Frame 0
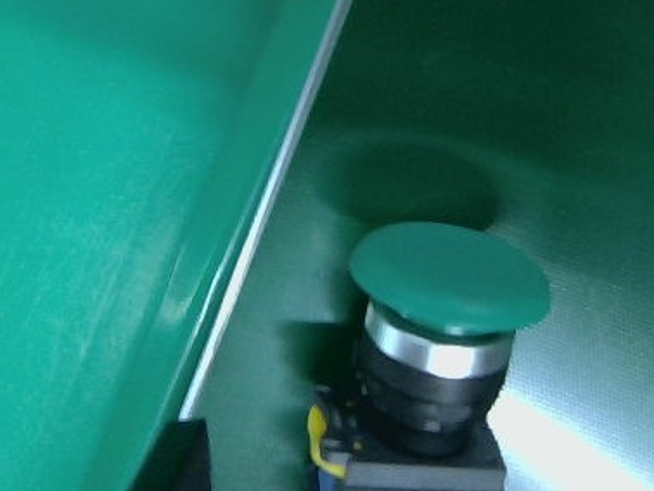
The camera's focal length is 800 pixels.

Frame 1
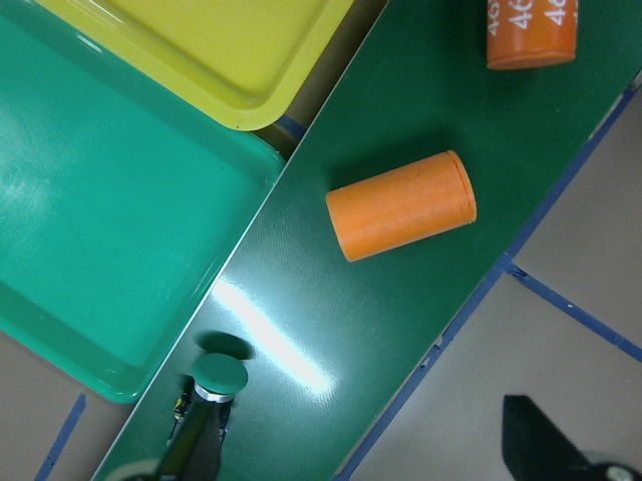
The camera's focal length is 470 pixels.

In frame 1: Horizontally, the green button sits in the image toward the left.
